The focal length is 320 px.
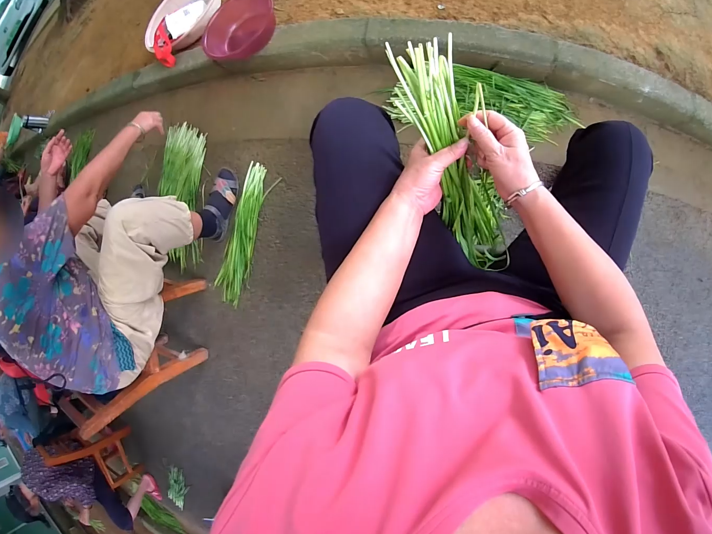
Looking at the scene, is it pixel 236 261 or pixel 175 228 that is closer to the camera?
pixel 175 228

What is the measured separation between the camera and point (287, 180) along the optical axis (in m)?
0.94

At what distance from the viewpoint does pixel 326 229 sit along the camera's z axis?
17.97 inches

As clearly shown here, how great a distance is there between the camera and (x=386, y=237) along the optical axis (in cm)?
36.6

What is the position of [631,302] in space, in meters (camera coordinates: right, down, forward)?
(0.291, 0.041, 0.250)

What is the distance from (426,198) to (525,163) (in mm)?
129

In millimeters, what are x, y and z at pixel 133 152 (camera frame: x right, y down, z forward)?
(-962, -474, 1074)

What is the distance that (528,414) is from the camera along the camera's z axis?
0.596ft

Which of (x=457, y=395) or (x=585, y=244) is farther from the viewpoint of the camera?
(x=585, y=244)

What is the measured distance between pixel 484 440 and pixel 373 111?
0.43 meters

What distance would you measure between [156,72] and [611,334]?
1489 millimetres

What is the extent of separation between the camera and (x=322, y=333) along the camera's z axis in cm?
32.5

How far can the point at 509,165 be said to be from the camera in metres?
0.31

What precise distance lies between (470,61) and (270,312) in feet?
3.02

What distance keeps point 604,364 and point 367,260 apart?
0.847ft

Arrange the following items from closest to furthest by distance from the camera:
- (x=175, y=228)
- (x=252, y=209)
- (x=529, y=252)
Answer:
(x=529, y=252) < (x=175, y=228) < (x=252, y=209)

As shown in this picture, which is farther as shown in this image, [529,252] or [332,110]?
[332,110]

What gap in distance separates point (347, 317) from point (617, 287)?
29.3 centimetres

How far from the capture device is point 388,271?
364 millimetres

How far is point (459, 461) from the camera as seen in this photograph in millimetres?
166

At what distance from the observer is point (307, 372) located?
280mm

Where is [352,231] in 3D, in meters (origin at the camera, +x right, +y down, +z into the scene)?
(-0.005, -0.047, 0.433)

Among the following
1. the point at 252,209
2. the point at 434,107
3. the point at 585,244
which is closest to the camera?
the point at 585,244
